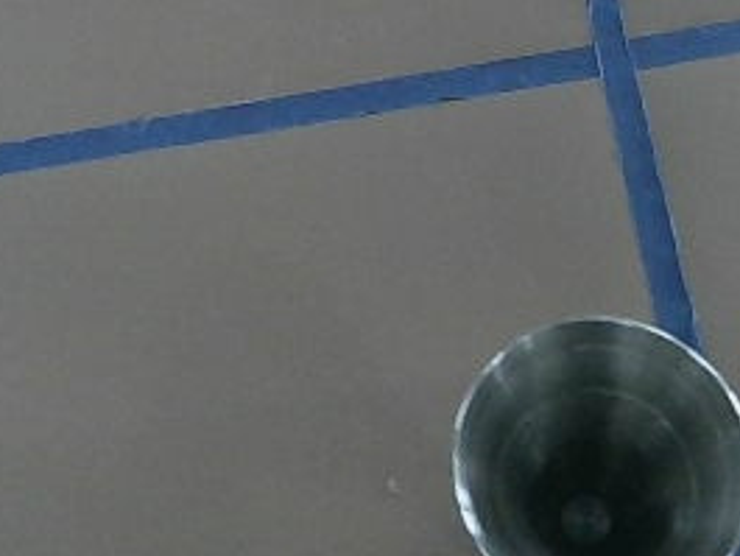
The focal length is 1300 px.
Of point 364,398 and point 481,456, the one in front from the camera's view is point 481,456.
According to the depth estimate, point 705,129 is 34.5 centimeters from the camera.
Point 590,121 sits 35.0 centimeters from the camera.
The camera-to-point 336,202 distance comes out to 35.2 centimeters.
